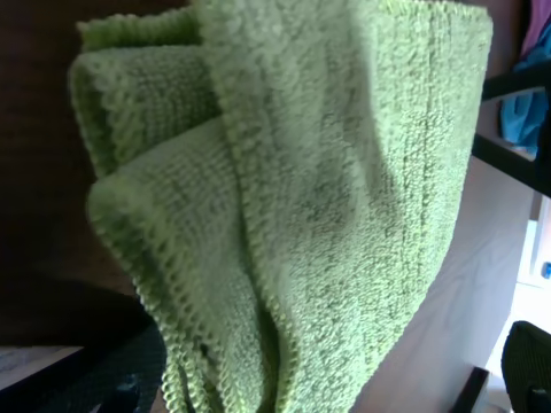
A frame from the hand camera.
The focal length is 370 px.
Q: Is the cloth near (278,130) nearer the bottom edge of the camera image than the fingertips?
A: no
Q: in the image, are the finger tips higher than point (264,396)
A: yes
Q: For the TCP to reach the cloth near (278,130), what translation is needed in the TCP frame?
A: 0.4 inches to the left, then 2.0 inches up, then 0.3 inches forward
